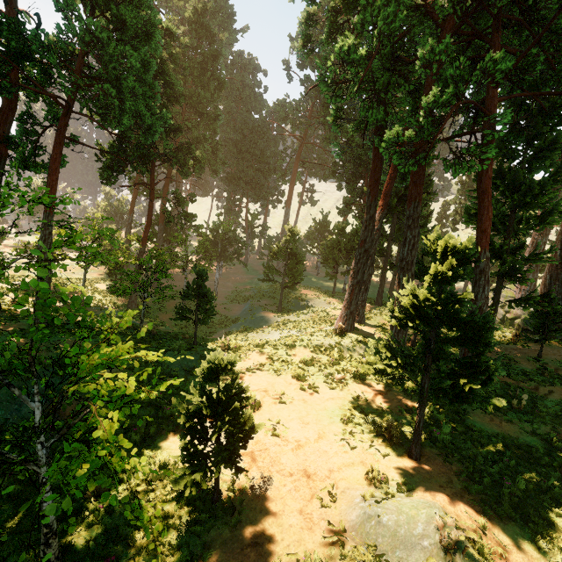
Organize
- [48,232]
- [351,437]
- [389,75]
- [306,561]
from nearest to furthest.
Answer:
[306,561] → [351,437] → [389,75] → [48,232]

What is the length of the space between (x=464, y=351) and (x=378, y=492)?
6824 millimetres

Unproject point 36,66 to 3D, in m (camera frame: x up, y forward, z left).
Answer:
(11.61, 15.20, 13.22)

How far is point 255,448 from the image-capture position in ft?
26.1

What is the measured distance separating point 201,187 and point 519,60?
59.1m

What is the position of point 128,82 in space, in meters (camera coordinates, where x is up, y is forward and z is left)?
(9.95, 14.12, 7.66)

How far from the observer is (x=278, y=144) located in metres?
56.5

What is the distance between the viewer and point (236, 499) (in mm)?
6500

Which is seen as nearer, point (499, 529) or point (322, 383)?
point (499, 529)

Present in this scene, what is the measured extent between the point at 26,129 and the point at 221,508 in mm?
19197

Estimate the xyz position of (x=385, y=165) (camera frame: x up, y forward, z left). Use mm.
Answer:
(8450, 20562, -7615)

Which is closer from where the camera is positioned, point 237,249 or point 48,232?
point 48,232

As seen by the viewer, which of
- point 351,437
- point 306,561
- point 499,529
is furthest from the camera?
point 351,437

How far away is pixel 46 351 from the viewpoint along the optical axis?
39.3ft

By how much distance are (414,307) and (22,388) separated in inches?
451

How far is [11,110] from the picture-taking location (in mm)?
16453

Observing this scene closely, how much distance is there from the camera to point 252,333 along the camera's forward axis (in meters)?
22.0

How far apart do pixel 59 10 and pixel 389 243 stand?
29.6 metres

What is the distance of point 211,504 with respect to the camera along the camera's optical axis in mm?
6305

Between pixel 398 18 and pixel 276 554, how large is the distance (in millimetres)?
15050

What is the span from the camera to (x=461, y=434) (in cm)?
900

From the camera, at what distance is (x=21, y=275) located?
95.0ft
